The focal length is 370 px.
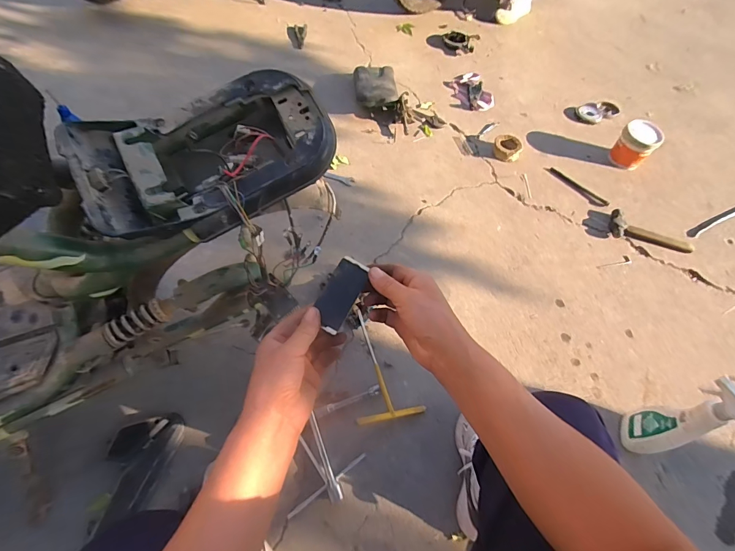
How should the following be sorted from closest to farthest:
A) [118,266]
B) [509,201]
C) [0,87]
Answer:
[0,87] → [118,266] → [509,201]

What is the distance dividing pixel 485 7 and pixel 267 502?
228.3 centimetres

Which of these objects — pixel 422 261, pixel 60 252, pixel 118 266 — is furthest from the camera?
pixel 422 261

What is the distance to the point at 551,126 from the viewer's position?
1379 millimetres

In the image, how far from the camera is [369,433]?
828 mm

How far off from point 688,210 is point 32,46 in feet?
8.590

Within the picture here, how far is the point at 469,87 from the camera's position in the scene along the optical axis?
1.475 meters

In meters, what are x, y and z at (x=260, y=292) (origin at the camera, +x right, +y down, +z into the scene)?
(-0.185, 0.030, 0.642)

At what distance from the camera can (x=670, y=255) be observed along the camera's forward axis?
44.33 inches

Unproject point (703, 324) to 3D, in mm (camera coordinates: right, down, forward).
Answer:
(936, 136, 1030)

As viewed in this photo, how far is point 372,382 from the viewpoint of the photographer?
2.896ft

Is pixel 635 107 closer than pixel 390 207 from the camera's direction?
No

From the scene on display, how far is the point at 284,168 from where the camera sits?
0.492m

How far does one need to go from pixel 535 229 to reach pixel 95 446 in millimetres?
1266

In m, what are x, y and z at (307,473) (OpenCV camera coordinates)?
(-0.128, 0.424, 0.790)

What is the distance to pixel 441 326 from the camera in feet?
1.157

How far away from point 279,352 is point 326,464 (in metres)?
0.532

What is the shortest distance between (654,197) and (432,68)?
0.983 meters

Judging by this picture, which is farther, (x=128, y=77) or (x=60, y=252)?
(x=128, y=77)

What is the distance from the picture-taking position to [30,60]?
1502mm

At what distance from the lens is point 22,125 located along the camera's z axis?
0.319m

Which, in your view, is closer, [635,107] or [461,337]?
[461,337]

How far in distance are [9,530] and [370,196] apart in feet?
3.669
